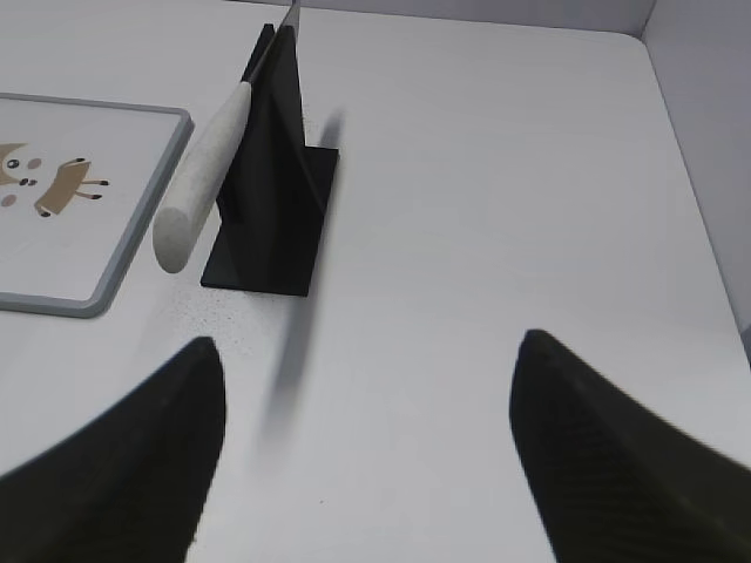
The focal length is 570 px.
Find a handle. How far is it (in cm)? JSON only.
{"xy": [205, 175], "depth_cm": 28.4}
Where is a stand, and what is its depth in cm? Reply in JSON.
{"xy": [276, 198], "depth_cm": 40.9}
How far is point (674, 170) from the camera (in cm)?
49.9
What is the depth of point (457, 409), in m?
0.36
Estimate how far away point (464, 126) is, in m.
0.53
